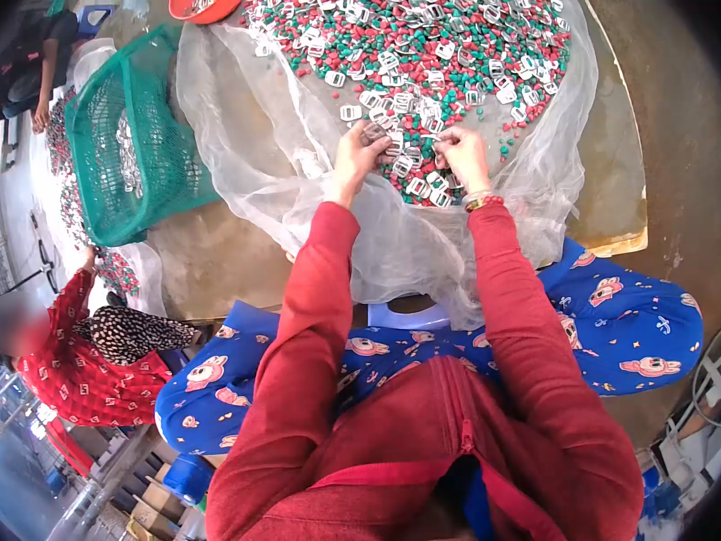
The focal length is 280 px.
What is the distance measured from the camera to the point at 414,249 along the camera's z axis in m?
0.477

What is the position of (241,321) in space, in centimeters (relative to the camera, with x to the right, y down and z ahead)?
(-17.9, 7.7, 38.6)

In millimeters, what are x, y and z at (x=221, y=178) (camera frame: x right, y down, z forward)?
(-231, -155, 402)

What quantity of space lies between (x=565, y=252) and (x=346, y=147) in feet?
1.225

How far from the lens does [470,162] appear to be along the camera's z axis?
35.3 cm

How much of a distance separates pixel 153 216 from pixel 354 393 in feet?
1.748

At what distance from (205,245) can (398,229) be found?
1.583 feet

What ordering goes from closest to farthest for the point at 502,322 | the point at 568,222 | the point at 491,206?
the point at 502,322
the point at 491,206
the point at 568,222

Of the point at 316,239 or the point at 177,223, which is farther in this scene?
the point at 177,223

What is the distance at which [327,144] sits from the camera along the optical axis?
47.3 centimetres

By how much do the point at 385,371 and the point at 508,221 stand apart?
10.90 inches

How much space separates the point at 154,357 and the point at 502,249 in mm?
866

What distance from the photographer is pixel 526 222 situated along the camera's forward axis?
0.369 metres

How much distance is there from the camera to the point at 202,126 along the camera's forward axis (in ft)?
1.377

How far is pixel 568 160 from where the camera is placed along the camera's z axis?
39.1 cm

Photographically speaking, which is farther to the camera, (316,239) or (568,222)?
(568,222)

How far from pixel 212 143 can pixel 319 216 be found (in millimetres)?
254

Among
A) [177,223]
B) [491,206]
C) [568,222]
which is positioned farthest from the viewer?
[177,223]

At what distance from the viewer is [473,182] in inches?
13.91

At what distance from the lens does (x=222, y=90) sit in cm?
48.7

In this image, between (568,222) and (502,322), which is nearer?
(502,322)

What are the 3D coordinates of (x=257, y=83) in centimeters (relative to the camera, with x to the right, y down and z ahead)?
(-20.3, -38.6, 44.2)

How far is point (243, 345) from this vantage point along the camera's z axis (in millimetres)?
351
